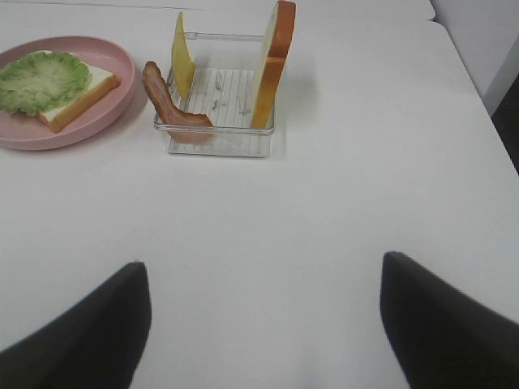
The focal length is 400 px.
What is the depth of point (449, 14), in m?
0.66
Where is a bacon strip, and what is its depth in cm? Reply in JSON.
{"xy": [156, 87], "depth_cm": 43.9}
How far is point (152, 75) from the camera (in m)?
0.44
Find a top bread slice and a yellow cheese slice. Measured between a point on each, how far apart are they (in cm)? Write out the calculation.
Top bread slice: at (103, 81), depth ≈ 51.9 cm
Yellow cheese slice: at (182, 64), depth ≈ 53.1 cm
Difference across the image ≈ 10.2 cm
Depth difference = 53.1 − 51.9 = 1.2 cm
Straight-line distance = √(difference across the image² + depth difference²) = √(10.2² + 1.2²) = 10.3 cm
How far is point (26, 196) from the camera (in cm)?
43.5
